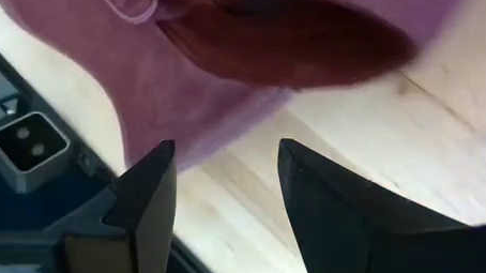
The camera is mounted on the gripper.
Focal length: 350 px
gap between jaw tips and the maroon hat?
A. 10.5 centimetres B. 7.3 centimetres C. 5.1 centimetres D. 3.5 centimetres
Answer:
B
